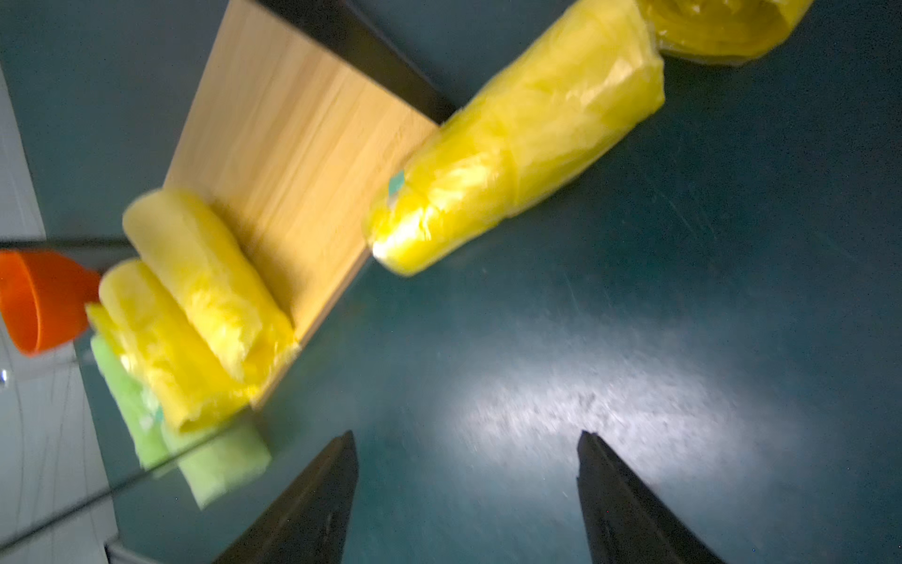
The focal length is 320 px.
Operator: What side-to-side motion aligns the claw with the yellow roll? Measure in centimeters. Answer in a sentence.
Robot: The side-to-side move that centers the gripper on the yellow roll is 2.3 centimetres to the right.
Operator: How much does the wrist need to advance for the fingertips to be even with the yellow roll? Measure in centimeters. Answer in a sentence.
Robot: The forward distance from the fingertips along the tool axis to the yellow roll is 7.6 centimetres.
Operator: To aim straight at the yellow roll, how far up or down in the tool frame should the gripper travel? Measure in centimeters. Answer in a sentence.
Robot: Aligning the fingers with the yellow roll, as seen in the wrist camera, takes a vertical move of 7.2 centimetres up.
